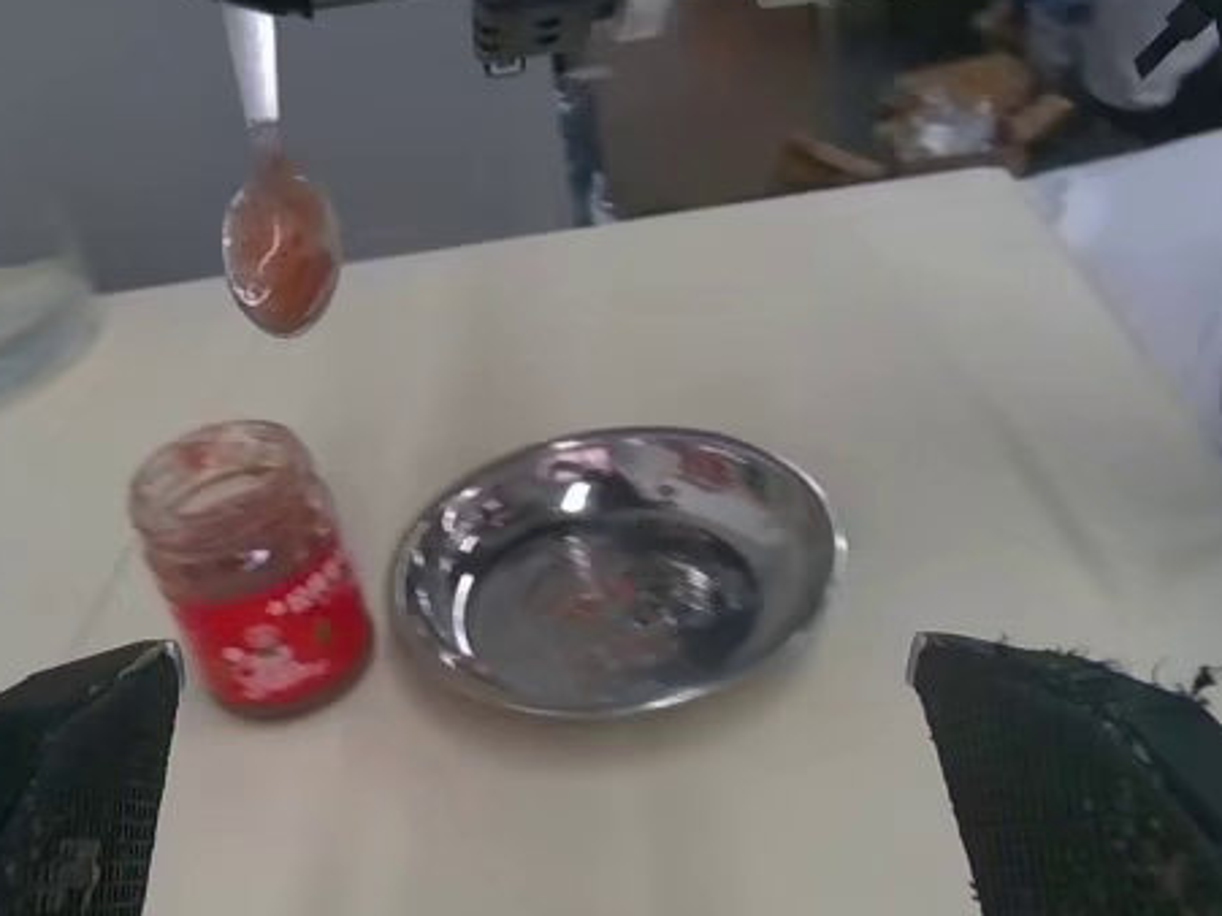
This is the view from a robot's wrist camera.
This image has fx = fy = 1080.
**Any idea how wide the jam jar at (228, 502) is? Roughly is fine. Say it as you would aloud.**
Two inches

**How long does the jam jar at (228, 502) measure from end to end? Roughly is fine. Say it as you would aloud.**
Four inches

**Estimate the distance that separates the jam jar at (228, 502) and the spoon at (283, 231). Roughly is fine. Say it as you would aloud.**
Three inches

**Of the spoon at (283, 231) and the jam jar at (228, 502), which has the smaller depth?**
The spoon

